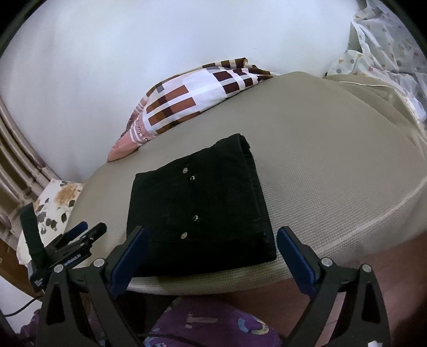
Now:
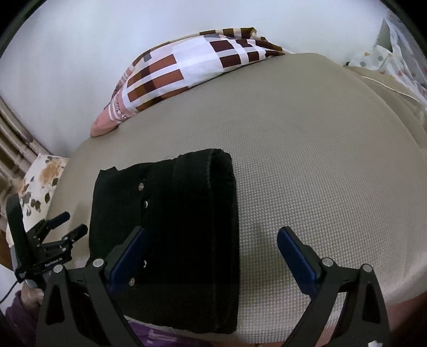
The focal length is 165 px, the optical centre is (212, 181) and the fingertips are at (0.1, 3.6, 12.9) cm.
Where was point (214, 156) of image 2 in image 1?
[240, 140]
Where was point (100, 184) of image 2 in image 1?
[140, 182]
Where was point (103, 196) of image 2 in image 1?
[145, 190]
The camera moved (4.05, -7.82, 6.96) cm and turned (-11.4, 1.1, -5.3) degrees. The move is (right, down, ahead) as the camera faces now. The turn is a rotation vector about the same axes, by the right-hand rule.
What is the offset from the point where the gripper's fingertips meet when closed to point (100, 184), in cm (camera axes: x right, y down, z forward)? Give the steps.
Match in image 1: (140, 182)
Lens distortion: significant, but it mostly cancels in the depth
With the camera's turn undone = (140, 182) rotated by (11.4, -1.1, 5.3) degrees = (136, 142)
Parallax in y = 142 - 184 = -42 px
Pixels from centre = 142 - 181 = -39 px
Depth = (focal length · move down - pixels from centre · move ahead) / parallax = (165 · (-7.82) - (-39) · 6.96) / (-42) = (-1290.3 - (-271.44)) / (-42) = -1018.86 / (-42) = 24.3 cm
Right of the camera ≈ -19.8 cm
Down from the camera ≈ 0.6 cm
Offset = (right, down, depth) - fingertips = (-19.8, 0.6, 24.3) - (0.1, 3.6, 12.9) = (-19.9, -3.0, 11.4) cm
Between the fingers? no
